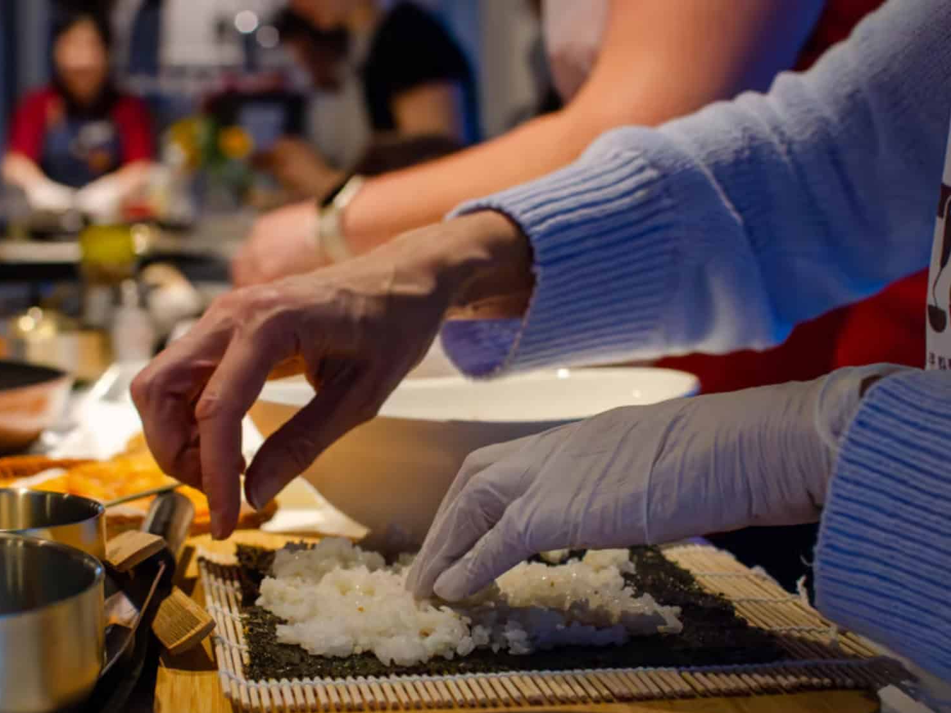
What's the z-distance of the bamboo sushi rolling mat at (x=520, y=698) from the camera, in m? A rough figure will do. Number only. 0.68
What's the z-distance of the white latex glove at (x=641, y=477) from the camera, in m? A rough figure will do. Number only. 0.71
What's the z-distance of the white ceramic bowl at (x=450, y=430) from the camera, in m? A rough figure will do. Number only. 0.85
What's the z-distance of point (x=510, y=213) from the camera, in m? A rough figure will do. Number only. 0.89
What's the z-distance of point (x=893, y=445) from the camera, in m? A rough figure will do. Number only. 0.66
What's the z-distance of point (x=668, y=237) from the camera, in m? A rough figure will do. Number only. 0.93
